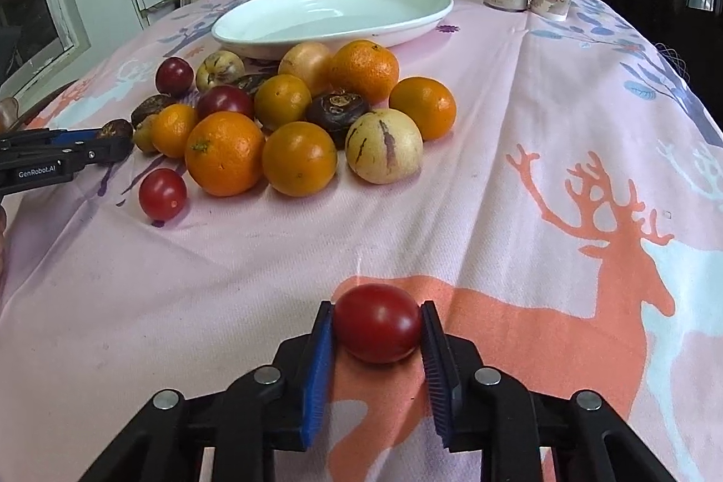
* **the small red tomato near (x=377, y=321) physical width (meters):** 0.03
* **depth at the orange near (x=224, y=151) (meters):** 0.15
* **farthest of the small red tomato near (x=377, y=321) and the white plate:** white plate
